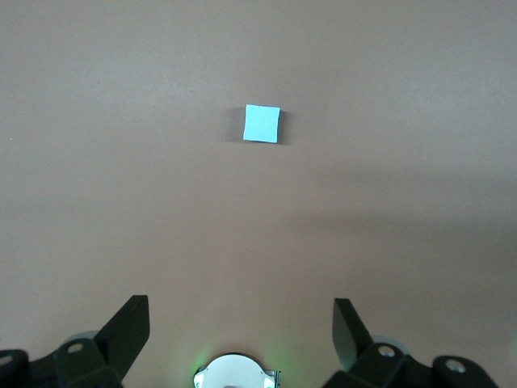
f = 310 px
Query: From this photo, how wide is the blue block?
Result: 2.2 in
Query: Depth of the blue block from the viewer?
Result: 21.6 in
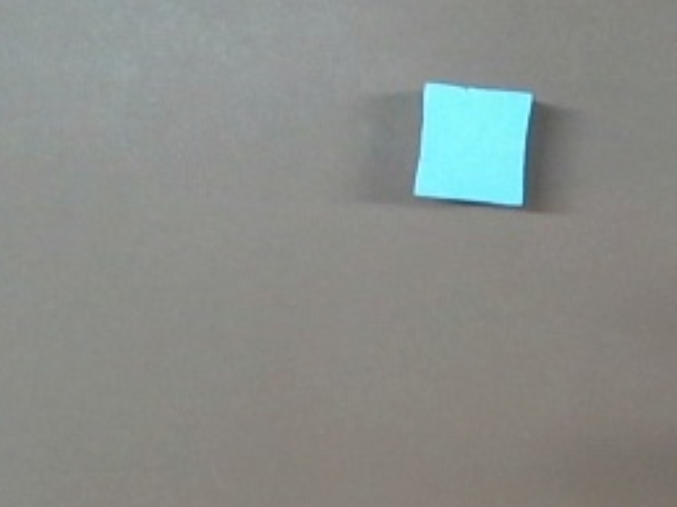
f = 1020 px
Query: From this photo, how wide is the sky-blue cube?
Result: 2.2 in
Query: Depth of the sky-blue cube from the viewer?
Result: 21.7 in
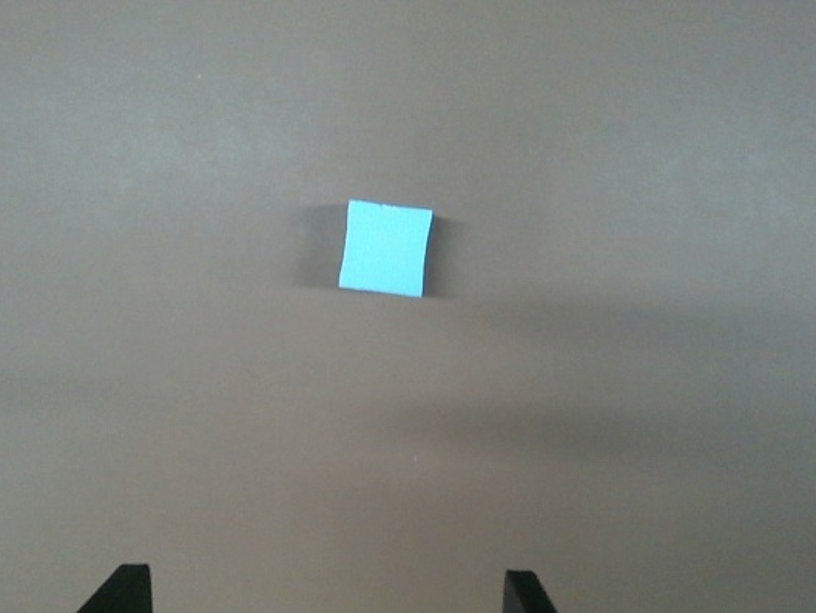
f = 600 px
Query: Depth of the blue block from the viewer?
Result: 16.5 in
